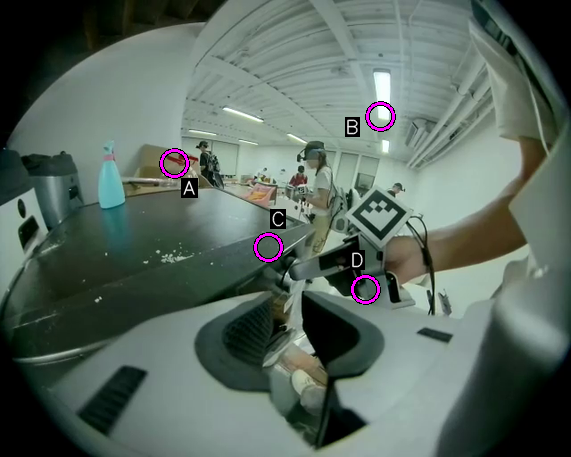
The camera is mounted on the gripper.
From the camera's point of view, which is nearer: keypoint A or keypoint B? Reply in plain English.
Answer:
Keypoint A is in front.
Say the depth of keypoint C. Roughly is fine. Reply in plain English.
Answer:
It's about 0.2 m away.
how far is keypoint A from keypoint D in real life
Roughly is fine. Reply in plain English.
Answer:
It comes to 1.0 m.
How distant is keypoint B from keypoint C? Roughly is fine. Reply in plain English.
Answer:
2.8 m or so.
